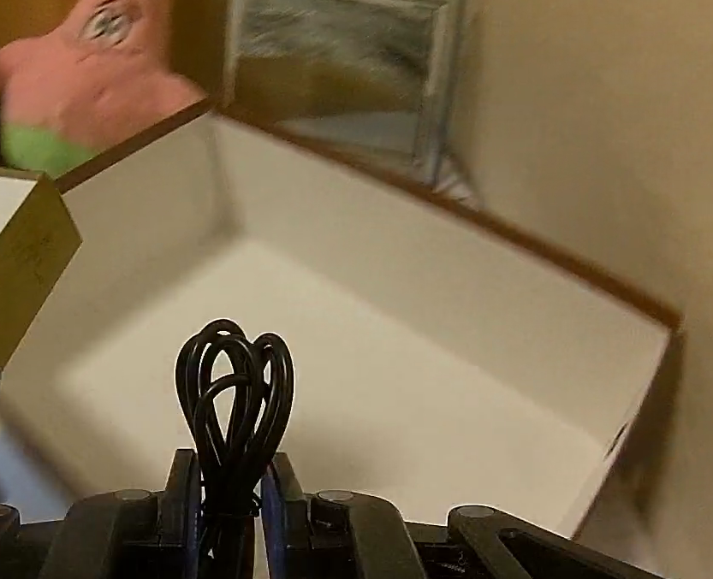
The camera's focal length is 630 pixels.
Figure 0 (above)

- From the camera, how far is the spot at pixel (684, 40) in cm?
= 27.5
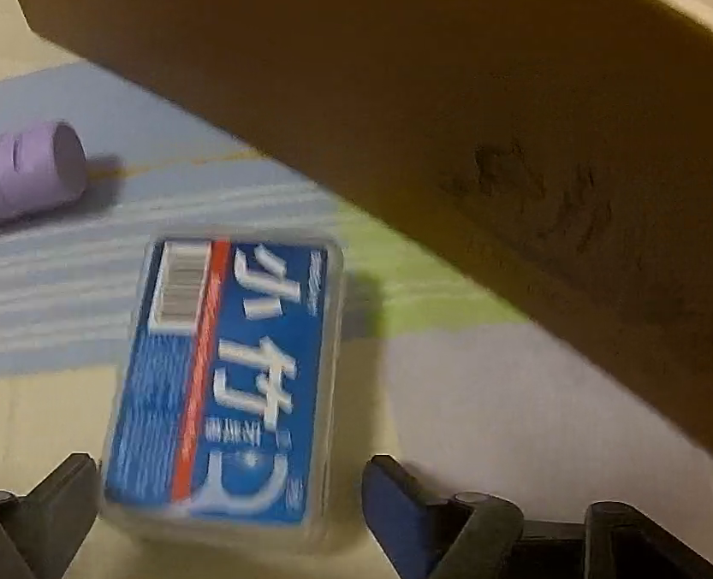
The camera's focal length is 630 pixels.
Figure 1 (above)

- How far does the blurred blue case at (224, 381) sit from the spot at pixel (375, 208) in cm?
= 8.4
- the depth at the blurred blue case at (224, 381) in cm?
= 14.7
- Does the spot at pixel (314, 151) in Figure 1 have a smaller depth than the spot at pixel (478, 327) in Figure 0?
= yes
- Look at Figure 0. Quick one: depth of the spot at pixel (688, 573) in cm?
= 29.5
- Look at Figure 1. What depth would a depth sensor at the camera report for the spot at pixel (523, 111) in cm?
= 13.5
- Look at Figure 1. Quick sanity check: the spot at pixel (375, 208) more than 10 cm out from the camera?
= yes
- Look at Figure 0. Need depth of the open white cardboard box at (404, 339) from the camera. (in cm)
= 43.8
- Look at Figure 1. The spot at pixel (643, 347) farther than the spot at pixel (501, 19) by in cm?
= 4.8
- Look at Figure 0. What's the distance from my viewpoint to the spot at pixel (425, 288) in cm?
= 40.3
